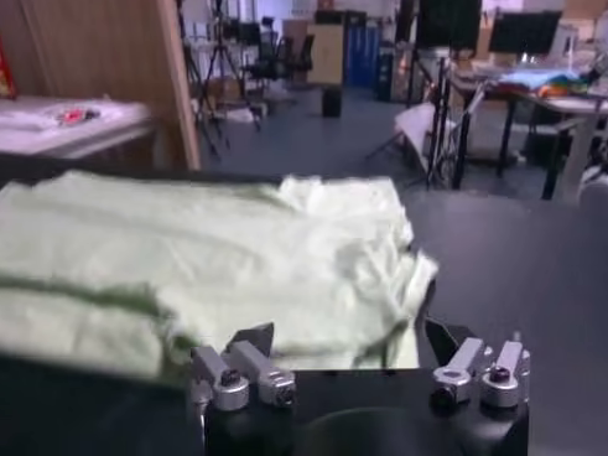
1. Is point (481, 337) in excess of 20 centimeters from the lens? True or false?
True
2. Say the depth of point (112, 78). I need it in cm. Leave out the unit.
152.9
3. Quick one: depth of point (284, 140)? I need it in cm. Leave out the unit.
413.9
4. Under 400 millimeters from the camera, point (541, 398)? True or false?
True
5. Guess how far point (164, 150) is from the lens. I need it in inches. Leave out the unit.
52.6
